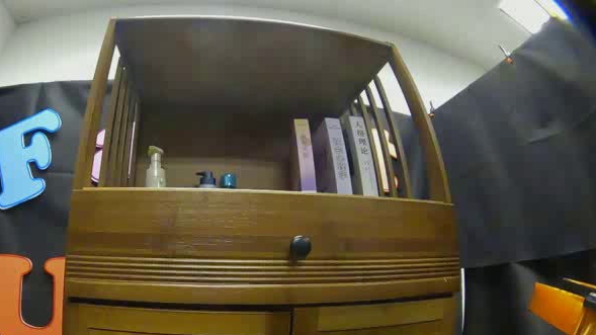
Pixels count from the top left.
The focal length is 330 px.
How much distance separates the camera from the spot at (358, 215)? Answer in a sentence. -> Relative to the camera, the spot at (358, 215) sits at a depth of 41.1 cm.
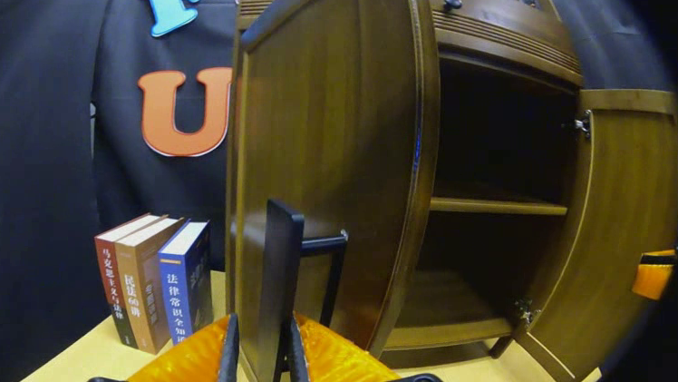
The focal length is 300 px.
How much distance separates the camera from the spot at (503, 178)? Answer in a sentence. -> Relative to the camera, the spot at (503, 178) sits at a depth of 59.8 cm.
